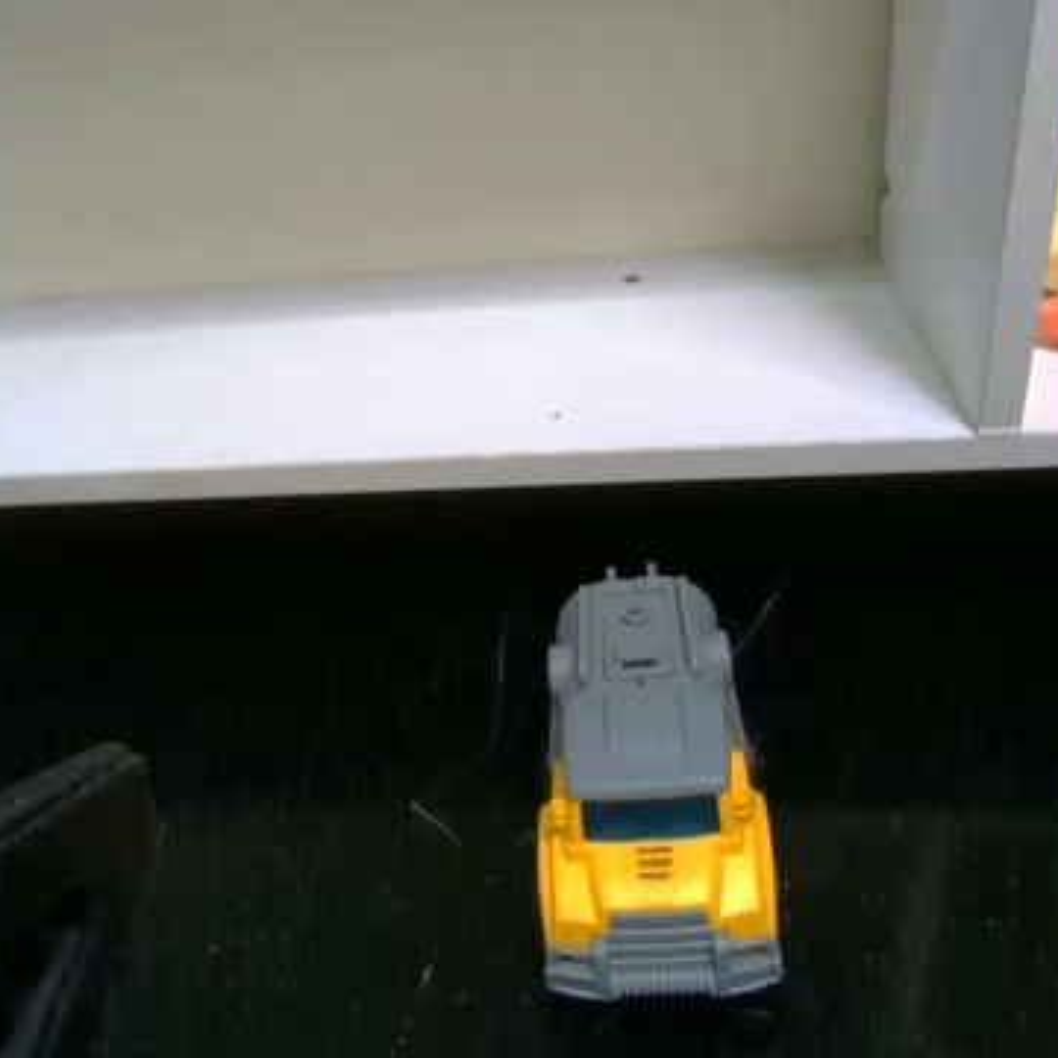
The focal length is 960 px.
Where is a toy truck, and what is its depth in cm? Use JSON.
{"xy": [653, 818], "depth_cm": 22.5}
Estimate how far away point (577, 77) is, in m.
0.420
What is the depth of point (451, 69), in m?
0.423
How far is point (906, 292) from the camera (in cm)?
37.7
